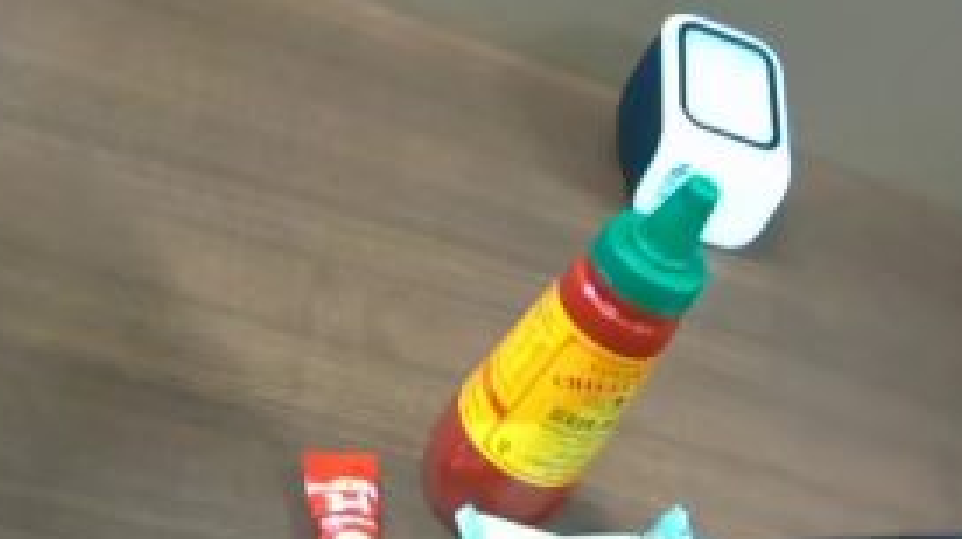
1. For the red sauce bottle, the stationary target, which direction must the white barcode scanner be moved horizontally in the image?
left
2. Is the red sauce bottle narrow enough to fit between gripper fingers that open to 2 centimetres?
No.
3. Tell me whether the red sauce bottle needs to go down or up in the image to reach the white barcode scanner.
up
